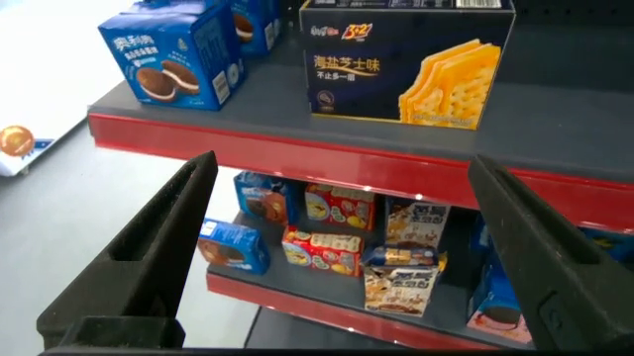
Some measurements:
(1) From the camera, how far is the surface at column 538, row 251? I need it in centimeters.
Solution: 8.7
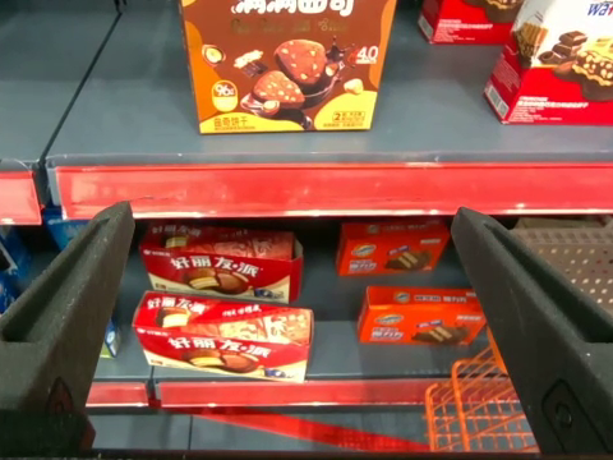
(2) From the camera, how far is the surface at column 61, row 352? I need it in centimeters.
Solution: 7.1
